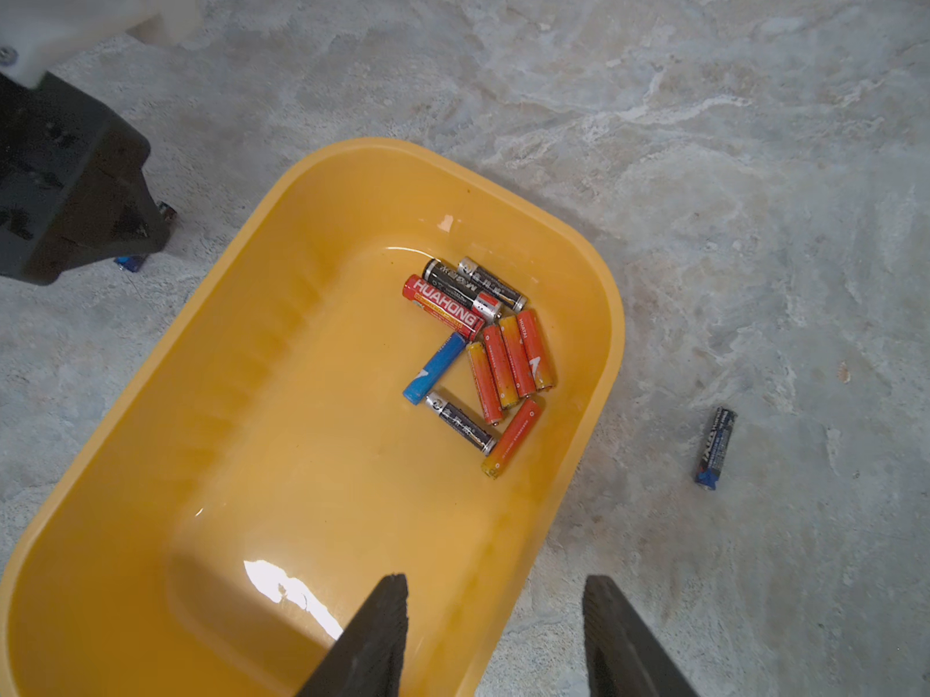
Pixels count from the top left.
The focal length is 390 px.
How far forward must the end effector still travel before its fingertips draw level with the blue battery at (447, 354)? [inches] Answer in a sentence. The forward distance from the fingertips along the approach axis to the blue battery at (447, 354) is 5.4 in.
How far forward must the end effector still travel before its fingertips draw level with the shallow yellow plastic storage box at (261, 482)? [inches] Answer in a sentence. The forward distance from the fingertips along the approach axis to the shallow yellow plastic storage box at (261, 482) is 3.9 in.
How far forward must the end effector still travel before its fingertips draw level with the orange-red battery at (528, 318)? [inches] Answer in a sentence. The forward distance from the fingertips along the approach axis to the orange-red battery at (528, 318) is 5.9 in.
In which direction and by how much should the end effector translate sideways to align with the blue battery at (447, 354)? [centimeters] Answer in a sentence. The left-right offset of the blue battery at (447, 354) with respect to the end effector is 2.8 cm to the left.
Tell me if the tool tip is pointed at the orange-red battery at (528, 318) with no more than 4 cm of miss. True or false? true
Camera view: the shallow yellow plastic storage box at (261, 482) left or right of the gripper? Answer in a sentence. The side of the gripper that the shallow yellow plastic storage box at (261, 482) is on is the left.
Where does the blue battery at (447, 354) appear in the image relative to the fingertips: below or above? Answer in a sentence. In the image, the blue battery at (447, 354) is above the fingertips.
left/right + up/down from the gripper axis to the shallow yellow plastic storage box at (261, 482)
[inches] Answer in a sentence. The in-plane displacement from the gripper axis to the shallow yellow plastic storage box at (261, 482) amounts to 5.0 in to the left and 2.3 in down.
